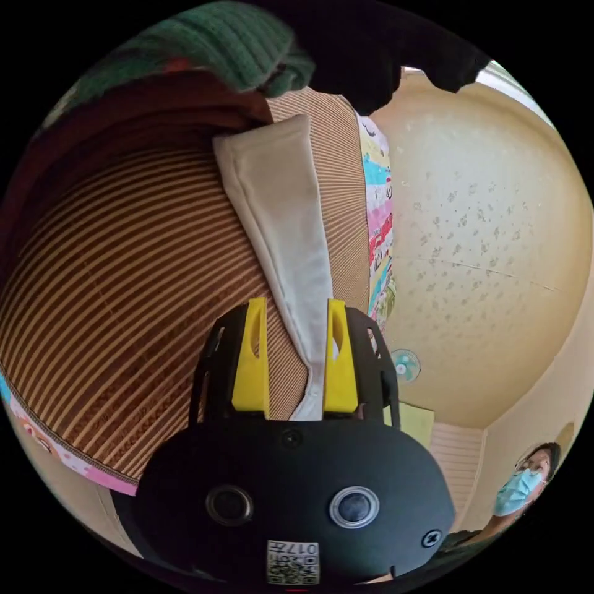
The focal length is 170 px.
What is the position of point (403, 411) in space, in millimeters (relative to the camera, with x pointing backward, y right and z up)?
(-2339, 1812, -1883)

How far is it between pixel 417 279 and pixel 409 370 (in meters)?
1.02

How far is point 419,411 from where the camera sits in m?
2.26

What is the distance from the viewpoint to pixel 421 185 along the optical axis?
1.01 m

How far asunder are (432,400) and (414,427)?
0.54 m

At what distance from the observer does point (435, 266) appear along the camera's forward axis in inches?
50.87

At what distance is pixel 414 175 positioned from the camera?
996 mm

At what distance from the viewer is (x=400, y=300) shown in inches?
65.87

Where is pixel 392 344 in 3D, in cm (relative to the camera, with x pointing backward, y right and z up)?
(-201.7, 120.4, -53.6)

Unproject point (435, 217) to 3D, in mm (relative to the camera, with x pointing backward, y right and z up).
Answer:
(-1086, 1146, 709)

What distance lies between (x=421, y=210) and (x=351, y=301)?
1238 mm

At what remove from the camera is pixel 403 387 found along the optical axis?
230.8cm

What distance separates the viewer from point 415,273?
1.44 meters

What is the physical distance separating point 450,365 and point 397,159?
238.5 cm

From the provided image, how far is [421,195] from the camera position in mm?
1054

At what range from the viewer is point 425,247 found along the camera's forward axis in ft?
4.17
